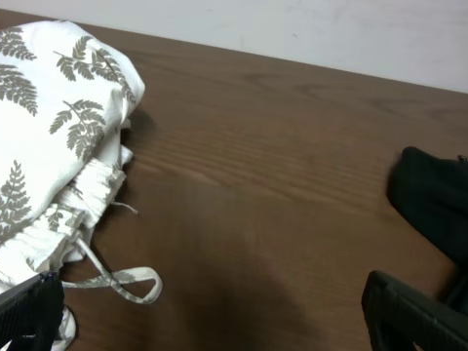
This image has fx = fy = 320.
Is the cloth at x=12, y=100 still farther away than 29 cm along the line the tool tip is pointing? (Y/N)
N

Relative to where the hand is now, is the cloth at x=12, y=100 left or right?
left

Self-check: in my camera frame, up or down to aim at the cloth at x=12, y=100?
up

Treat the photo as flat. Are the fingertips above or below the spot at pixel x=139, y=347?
above

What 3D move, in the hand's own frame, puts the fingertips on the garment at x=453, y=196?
right: 25.2 cm / down: 8.8 cm / forward: 20.9 cm

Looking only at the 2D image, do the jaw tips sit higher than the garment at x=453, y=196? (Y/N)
N

